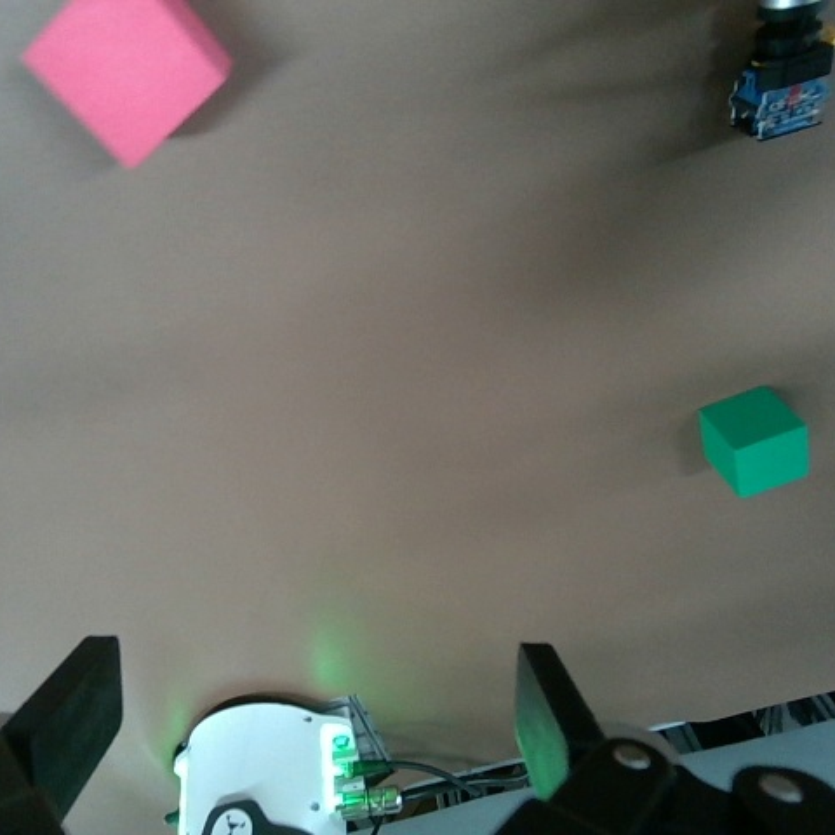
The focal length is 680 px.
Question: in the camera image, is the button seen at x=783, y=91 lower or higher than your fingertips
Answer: The button seen at x=783, y=91 is higher in the camera image.

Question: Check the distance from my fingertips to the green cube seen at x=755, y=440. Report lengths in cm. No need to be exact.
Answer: That's about 40cm.

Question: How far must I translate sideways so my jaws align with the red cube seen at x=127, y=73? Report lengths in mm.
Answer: 89mm left to line up with the red cube seen at x=127, y=73.

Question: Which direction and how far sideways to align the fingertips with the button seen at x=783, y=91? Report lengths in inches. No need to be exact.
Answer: 9in right, roughly.

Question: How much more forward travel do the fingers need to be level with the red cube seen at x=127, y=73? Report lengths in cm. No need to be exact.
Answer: That'd be 14cm.

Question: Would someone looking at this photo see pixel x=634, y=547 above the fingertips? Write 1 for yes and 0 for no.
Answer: 1.

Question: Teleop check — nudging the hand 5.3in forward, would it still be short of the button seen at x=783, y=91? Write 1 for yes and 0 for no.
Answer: 1

